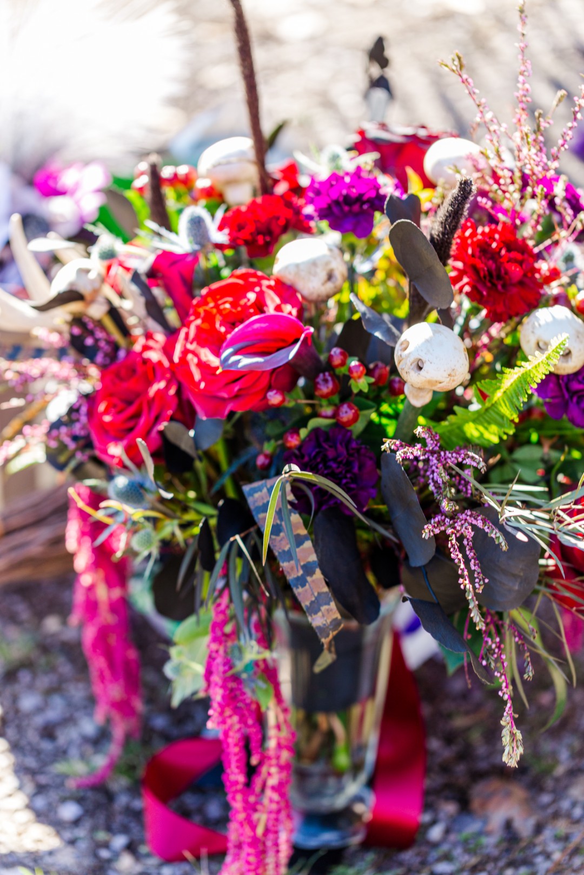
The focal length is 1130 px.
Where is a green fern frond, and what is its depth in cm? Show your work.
Location: (498, 403)
Opposite edges: (445, 448), (566, 341)
Apparent size = sqrt((566 - 445)^2 + (448 - 341)^2) = 162 px
Actual size ≈ 10.5 cm
Depth = focal length * actual size / apparent size = 1130 * 10.5 / 162 = 73.2 cm
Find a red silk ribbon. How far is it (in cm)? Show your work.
Location: (386, 778)
Opposite edges: (144, 812), (423, 752)
Apparent size = sqrt((423 - 144)^2 + (812 - 752)^2) = 285 px
Actual size ≈ 25.9 cm
Depth = focal length * actual size / apparent size = 1130 * 25.9 / 285 = 102.7 cm
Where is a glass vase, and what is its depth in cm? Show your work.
Location: (334, 724)
Opposite edges: (329, 846), (345, 620)
Apparent size = sqrt((345 - 329)^2 + (846 - 620)^2) = 227 px
Actual size ≈ 20.0 cm
Depth = focal length * actual size / apparent size = 1130 * 20.0 / 227 = 99.6 cm
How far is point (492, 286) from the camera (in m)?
0.76
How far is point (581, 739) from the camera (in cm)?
105.2
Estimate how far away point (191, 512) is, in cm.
85.8
